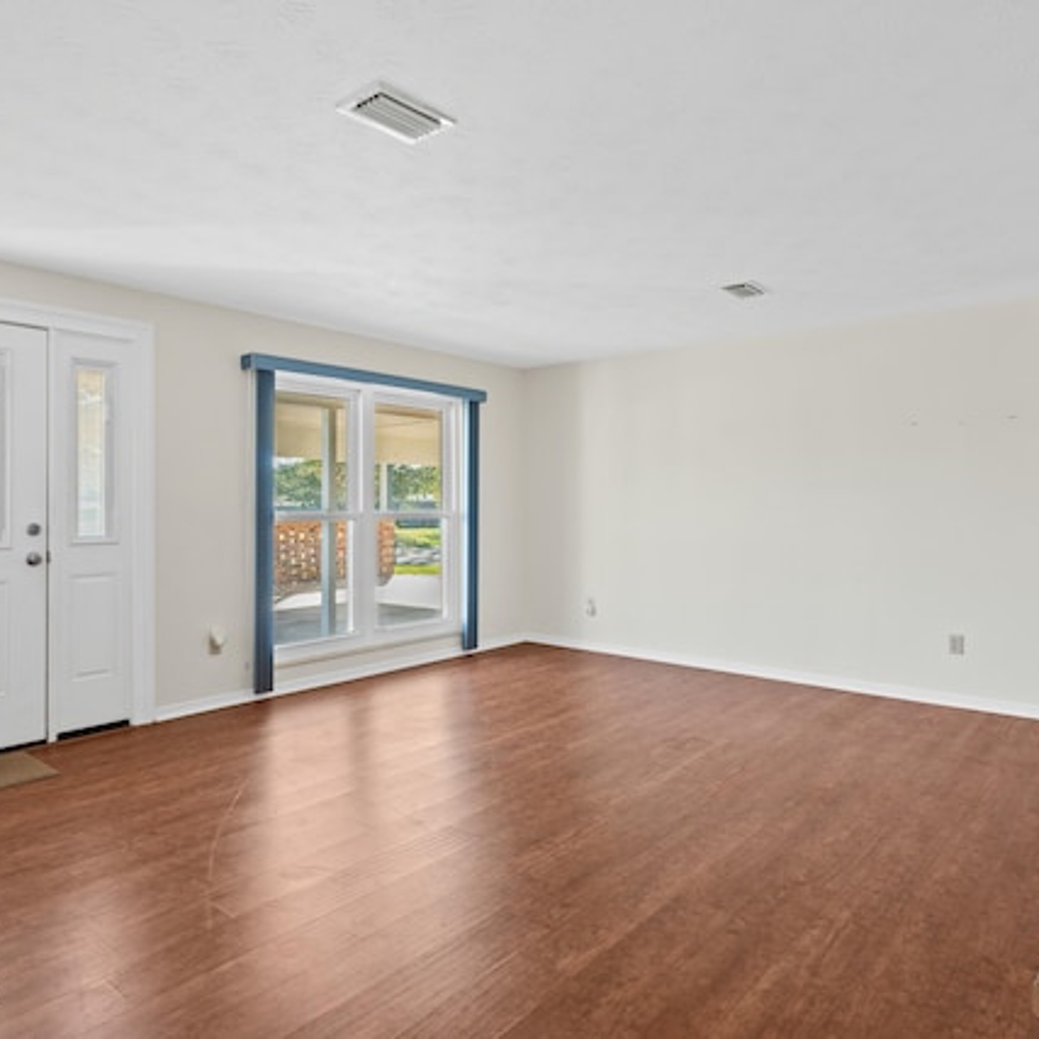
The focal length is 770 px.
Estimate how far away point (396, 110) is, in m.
2.35
